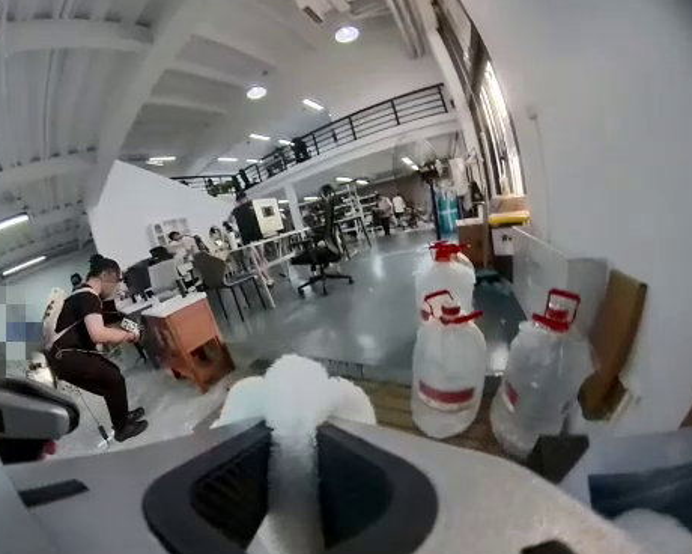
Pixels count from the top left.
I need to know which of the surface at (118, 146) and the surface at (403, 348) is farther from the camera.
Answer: The surface at (118, 146).
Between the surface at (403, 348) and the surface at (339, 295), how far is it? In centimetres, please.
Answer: Close to 127 cm.
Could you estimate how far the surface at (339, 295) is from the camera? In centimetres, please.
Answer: 248 cm, roughly.
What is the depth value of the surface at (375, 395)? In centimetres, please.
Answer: Estimated at 108 cm.
